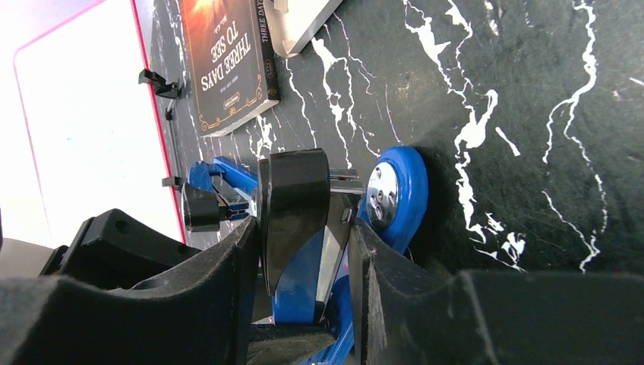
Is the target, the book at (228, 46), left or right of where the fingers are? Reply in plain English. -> To center on the book at (228, 46), the arm must translate left.
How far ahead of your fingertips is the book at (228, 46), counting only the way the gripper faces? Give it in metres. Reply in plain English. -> Along where the gripper points, the separation between its tips and the book at (228, 46) is 0.185 metres.
